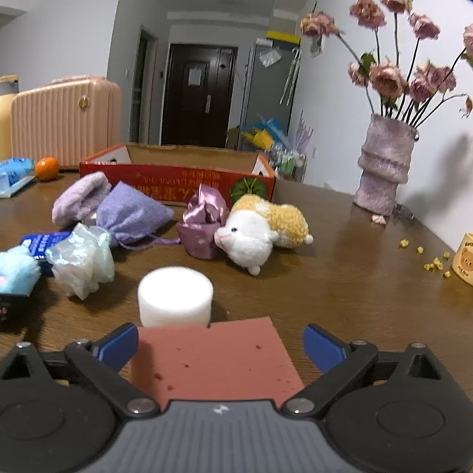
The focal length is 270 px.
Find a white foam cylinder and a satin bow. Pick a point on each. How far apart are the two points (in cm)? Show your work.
White foam cylinder: at (176, 295), depth ≈ 20.3 cm
Satin bow: at (203, 222), depth ≈ 29.3 cm
Gap across the image ≈ 7.0 cm
Depth gap = 29.3 - 20.3 = 9.0 cm
Total distance = √(gap across the image² + depth gap²) = √(7.0² + 9.0²) = 11.4 cm
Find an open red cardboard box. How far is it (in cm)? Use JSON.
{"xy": [178, 175], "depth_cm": 40.2}
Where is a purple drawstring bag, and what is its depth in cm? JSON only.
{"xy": [134, 215], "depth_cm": 31.5}
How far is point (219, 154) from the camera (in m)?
0.595
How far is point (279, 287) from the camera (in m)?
0.285
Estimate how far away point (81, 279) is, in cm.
20.4
